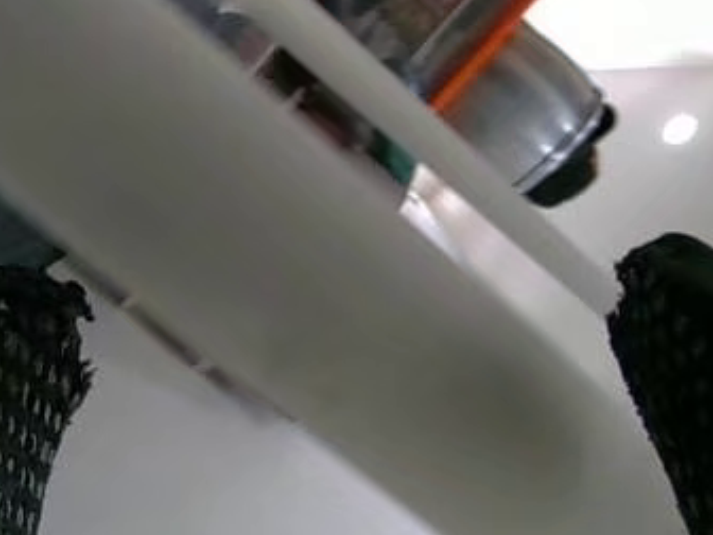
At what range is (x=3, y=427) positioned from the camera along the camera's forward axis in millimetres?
74

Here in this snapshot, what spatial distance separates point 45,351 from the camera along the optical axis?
0.282 feet

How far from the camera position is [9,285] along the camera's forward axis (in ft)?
0.28

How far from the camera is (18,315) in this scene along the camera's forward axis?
83mm

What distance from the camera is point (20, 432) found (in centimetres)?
7.8

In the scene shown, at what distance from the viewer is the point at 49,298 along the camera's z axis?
0.09 metres

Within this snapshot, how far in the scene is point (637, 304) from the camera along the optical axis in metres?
0.10
